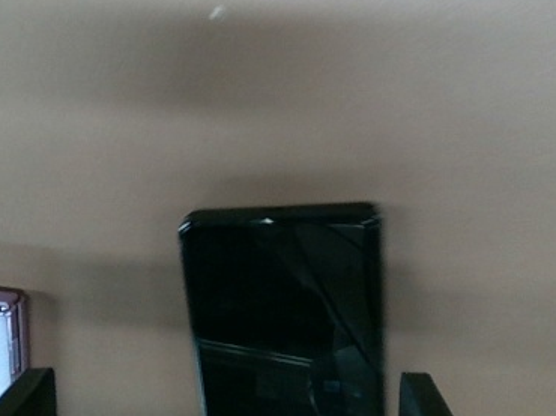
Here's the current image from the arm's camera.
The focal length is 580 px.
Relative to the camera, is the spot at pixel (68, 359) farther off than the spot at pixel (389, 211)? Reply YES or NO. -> YES
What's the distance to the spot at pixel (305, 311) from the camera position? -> 20.7 centimetres
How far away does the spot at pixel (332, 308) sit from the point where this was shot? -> 20.7 centimetres
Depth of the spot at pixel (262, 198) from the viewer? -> 20.8 centimetres
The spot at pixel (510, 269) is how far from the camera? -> 21.3 centimetres
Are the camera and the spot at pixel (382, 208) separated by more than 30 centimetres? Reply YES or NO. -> NO
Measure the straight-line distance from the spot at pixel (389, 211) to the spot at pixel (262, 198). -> 4.5 centimetres
